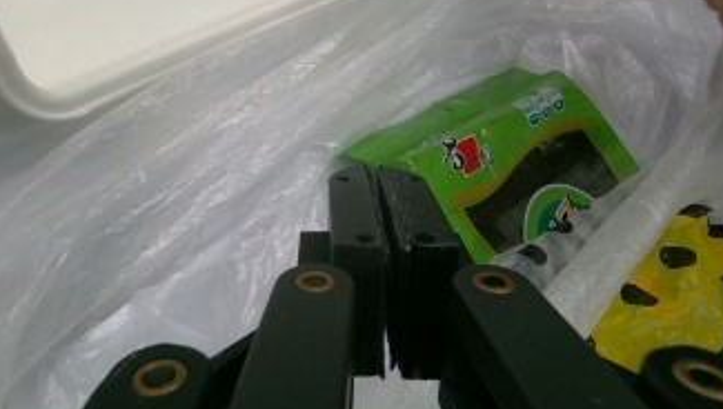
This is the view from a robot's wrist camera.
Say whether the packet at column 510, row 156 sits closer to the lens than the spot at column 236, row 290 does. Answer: no
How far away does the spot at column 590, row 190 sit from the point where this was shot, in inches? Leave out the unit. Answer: 7.4
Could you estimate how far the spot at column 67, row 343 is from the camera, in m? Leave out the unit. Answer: 0.114
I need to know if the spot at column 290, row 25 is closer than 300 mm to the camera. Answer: yes
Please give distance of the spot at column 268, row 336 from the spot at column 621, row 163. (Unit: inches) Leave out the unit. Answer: 7.3
